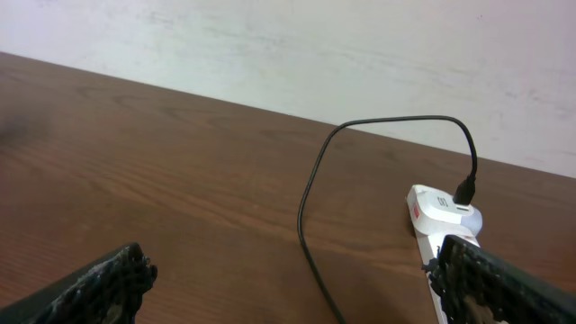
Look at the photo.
Let me know the depth of the point at [106, 200]. I need it in inches. Tell me briefly.
That's 13.1 in.
What distance separates the socket at [443, 211] from the camera? I need it in inches. Tell me briefly.
Looks like 12.6 in.
Would you say the pale wall at [361, 54] sits under 10 in away from the camera? Yes or no?
no
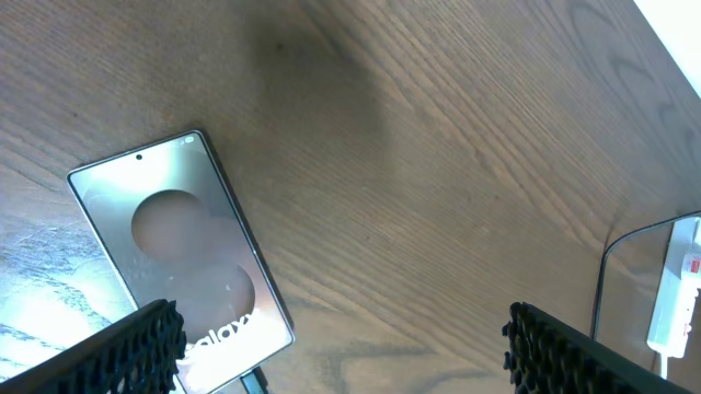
Let me know the depth of the point at [326, 269]. I need it in inches. Tell me briefly.
That's 10.9 in.
What distance separates the phone at [180, 263] from the camera? I need it in inches. Tell me briefly.
Looks like 9.1 in.
Would you say the point at [221, 147] sits under 20 in away from the camera? Yes or no?
yes
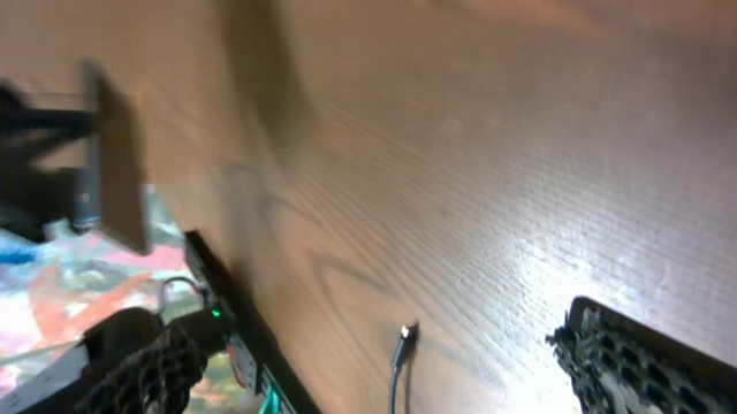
Let me know the depth of the point at [207, 243]. I need it in inches. Tell me briefly.
That's 22.8 in.
What distance separates the point at [613, 288] from the camera? I need it in inches. Tell me briefly.
Looks like 6.0 in.
Would you say the phone at [116, 162] sits under 6.7 in away from the camera? Yes or no?
no
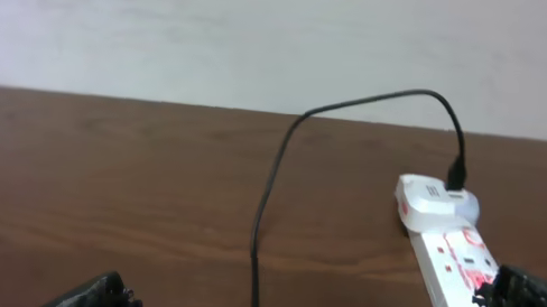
Let me know the depth of the white adapter at [437, 199]. I need it in inches. Tell me briefly.
That's 12.9 in.
What distance separates the point at [138, 2] from the camera? I need it in inches. Tell me briefly.
Looks like 21.9 in.
Would you say the point at [462, 12] sits under 50 in away from the camera? Yes or no?
yes
